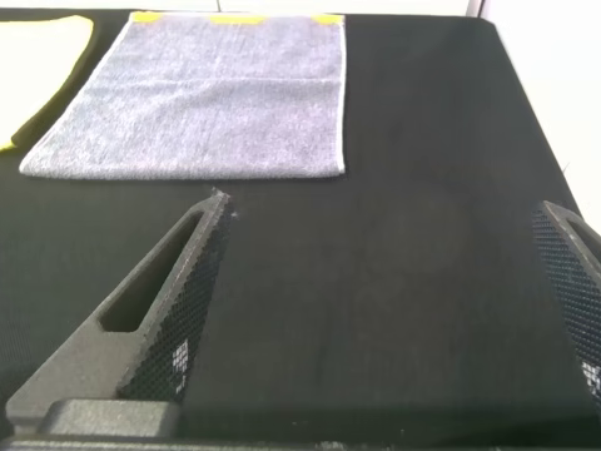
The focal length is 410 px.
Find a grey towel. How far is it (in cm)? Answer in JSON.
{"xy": [207, 100], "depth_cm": 47.5}
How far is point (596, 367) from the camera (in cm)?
9.3
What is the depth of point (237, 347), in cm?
29.7
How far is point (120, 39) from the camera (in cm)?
56.1
